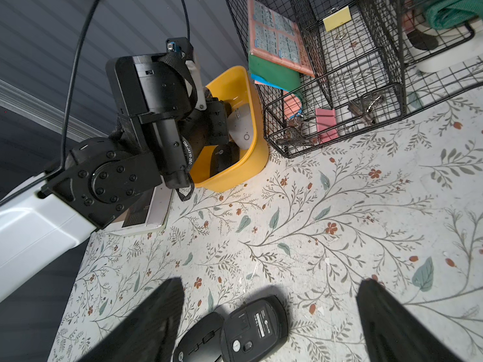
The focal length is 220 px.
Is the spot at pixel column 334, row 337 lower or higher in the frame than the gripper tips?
lower

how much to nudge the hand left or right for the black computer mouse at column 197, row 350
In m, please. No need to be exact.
left 0.10

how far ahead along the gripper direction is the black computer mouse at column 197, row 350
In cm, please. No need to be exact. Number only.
10

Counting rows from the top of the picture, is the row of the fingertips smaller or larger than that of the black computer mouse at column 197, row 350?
smaller

